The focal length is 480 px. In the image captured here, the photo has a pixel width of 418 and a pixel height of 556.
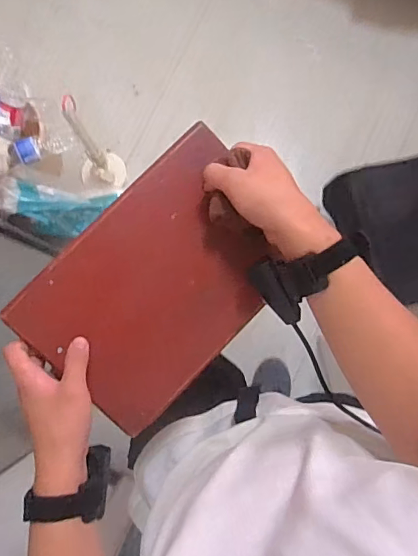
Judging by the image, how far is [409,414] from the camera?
0.402m

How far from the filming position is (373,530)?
26.1 centimetres

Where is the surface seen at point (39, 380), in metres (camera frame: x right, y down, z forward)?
(-0.158, 0.095, 0.440)

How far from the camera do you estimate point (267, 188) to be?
43.7 cm

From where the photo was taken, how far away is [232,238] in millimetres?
511

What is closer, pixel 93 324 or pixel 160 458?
pixel 93 324

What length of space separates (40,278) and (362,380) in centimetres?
32.2

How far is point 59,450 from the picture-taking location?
0.421 meters

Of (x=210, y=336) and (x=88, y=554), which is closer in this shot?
(x=88, y=554)

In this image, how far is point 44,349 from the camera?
0.476m

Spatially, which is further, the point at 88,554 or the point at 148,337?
the point at 148,337

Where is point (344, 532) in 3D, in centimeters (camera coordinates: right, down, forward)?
(7.5, 14.2, 26.7)

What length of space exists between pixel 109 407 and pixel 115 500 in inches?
7.77

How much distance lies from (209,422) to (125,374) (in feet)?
0.532

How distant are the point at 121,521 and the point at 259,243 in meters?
0.400

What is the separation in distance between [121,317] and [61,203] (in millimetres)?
838

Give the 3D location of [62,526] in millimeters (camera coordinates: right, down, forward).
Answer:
(-130, 220, 419)

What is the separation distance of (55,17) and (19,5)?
0.126 metres

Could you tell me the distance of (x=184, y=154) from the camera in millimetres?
499

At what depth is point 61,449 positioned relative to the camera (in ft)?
1.381

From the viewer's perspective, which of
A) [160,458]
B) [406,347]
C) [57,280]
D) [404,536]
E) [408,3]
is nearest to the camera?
[404,536]

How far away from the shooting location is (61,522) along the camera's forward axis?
1.377ft

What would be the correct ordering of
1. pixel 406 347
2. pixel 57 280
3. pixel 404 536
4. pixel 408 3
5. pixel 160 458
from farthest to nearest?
pixel 408 3
pixel 160 458
pixel 57 280
pixel 406 347
pixel 404 536
